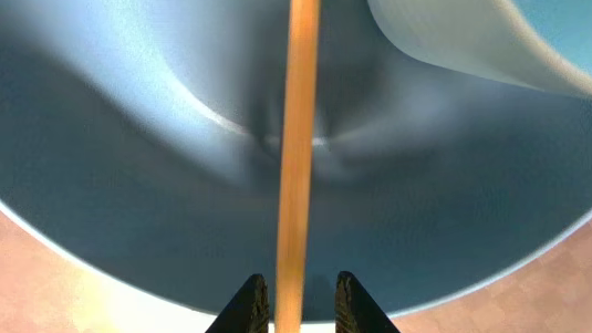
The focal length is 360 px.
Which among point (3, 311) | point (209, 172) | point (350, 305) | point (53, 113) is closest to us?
point (350, 305)

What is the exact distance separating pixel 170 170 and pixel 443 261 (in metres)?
0.092

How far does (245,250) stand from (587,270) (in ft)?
0.494

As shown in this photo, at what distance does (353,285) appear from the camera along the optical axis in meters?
0.083

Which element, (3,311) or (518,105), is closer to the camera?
(518,105)

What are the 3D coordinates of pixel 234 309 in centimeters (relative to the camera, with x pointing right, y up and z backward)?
(-1.3, -3.0, -7.6)

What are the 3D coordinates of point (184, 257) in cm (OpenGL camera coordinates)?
(-3.3, -2.7, -10.4)

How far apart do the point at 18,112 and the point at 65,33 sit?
0.100 feet

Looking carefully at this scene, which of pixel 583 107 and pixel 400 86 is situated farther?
pixel 400 86

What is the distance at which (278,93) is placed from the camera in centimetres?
13.0

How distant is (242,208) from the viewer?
12.5cm

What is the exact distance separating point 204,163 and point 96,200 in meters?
0.039

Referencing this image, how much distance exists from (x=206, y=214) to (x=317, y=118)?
5.2 cm

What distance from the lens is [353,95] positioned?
13.2 cm

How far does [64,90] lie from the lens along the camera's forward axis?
106 millimetres

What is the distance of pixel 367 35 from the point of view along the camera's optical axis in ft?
0.417

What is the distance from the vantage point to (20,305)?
14.9 cm

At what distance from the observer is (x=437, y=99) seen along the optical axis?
0.429 ft

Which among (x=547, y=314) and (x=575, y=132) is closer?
(x=575, y=132)

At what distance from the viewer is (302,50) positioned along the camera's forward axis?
90 millimetres

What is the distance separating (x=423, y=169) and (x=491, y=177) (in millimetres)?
23

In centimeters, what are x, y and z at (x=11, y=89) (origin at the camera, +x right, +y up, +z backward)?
(-7.5, 2.0, -9.4)

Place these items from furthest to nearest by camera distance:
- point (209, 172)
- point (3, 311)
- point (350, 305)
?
point (3, 311) > point (209, 172) > point (350, 305)
